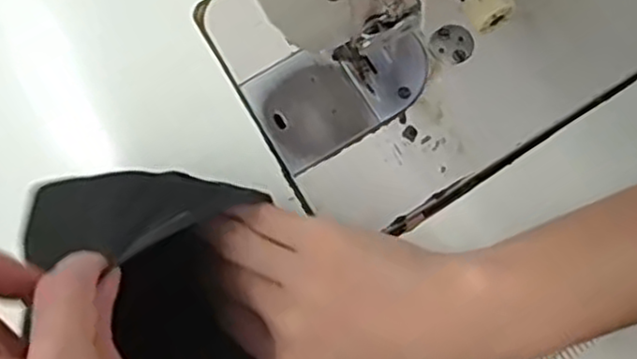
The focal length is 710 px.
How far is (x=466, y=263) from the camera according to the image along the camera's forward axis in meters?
0.295

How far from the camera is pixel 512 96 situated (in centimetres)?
37.2

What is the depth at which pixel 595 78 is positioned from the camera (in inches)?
14.44

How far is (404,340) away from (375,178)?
101mm

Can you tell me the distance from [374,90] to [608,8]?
14.3 centimetres

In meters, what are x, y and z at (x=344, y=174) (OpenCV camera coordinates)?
(0.015, -0.003, 0.375)

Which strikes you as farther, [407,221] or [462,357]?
[407,221]

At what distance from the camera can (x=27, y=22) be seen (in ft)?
1.438

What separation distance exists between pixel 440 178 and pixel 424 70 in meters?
0.061

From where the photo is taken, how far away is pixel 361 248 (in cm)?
30.4

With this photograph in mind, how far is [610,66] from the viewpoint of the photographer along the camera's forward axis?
36.8 cm

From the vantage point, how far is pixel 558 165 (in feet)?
1.156

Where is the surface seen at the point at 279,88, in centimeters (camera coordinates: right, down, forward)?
(-2.0, -5.1, 39.5)

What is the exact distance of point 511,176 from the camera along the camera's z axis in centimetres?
35.3

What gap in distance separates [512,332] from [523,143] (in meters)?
0.115

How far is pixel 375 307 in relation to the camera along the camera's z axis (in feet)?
0.977

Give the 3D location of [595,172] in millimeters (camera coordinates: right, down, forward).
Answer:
(144, -4, 351)

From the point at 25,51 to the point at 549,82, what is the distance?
30.4cm

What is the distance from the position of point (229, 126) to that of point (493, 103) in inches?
5.68

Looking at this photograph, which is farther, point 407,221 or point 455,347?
point 407,221
